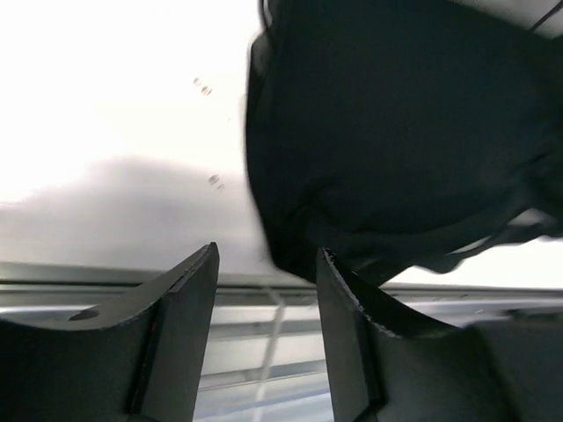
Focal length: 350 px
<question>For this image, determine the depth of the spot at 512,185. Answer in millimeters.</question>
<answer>Around 270mm</answer>
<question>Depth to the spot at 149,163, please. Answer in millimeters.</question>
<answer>Around 142mm</answer>
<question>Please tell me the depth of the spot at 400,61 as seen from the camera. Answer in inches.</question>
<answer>Around 7.5in</answer>
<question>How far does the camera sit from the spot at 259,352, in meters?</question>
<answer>Around 0.193m</answer>
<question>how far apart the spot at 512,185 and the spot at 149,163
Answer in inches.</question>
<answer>Around 10.6in</answer>
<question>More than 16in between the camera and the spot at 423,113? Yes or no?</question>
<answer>No</answer>
